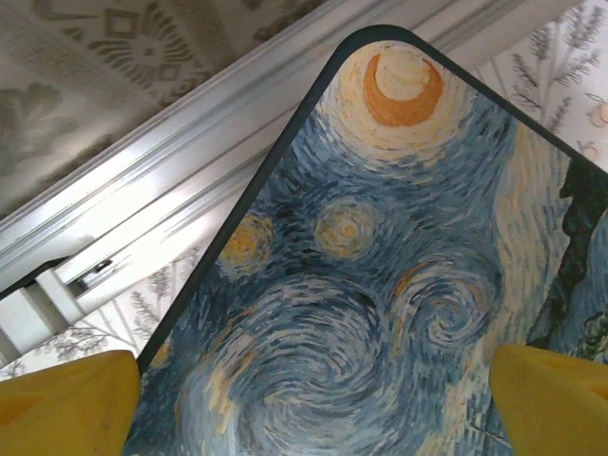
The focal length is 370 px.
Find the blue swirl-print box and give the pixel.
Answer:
(380, 286)

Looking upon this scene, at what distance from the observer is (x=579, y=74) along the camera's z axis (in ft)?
0.54

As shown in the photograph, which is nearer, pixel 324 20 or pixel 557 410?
pixel 557 410

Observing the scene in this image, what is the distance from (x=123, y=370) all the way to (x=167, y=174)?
0.346ft

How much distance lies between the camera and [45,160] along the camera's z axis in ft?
0.58

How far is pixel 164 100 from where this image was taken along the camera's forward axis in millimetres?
185

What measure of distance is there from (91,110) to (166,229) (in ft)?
0.20

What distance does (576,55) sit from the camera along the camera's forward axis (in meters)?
0.17

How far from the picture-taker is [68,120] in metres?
0.16

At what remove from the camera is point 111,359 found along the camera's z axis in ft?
0.27

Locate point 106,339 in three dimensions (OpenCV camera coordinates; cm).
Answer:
(-9.2, 5.1, 16.9)

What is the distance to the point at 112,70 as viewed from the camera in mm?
149

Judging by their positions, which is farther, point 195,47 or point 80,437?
point 195,47

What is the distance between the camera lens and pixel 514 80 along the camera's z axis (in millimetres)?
165

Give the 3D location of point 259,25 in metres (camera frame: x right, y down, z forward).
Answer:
(-0.023, -0.097, 0.175)

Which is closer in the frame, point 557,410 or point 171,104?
point 557,410

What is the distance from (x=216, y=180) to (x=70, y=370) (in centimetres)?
10.4

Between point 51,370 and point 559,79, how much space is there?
0.702 ft
